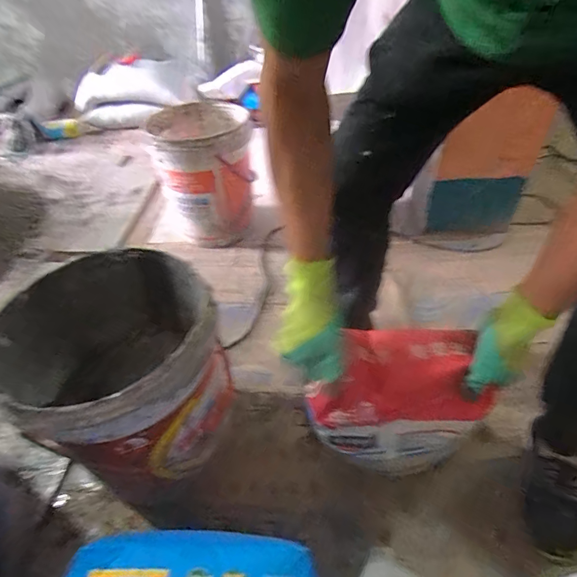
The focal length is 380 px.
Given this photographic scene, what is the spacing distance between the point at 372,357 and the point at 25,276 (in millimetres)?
1074

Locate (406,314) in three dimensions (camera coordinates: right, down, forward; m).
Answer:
(0.305, 0.067, 0.980)

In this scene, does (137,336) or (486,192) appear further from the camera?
(486,192)

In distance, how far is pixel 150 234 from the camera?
4.220ft

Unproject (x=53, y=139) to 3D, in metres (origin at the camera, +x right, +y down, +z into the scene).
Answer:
(-1.061, -0.672, 1.711)

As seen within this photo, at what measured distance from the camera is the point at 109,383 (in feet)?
2.341

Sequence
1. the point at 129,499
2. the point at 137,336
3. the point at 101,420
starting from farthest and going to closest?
the point at 137,336
the point at 129,499
the point at 101,420

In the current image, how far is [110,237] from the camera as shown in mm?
1274

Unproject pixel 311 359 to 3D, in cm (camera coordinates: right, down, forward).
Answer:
(2.7, 8.4, 45.1)

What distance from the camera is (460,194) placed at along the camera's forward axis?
3.648 feet

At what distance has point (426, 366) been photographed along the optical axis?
1.699 ft

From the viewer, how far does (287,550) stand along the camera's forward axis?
41.1cm

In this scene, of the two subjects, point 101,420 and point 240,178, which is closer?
point 101,420

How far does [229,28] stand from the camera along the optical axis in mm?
1728

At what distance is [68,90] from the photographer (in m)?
1.945

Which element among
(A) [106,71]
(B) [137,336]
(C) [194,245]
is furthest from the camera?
(A) [106,71]

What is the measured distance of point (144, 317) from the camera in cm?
75.3

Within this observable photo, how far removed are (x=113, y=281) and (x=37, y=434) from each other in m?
0.284

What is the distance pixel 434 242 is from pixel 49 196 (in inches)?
53.81

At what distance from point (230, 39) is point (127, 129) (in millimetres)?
645

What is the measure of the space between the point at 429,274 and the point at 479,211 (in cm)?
26.5

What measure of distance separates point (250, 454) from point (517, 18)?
754mm

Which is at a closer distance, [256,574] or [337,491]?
[256,574]
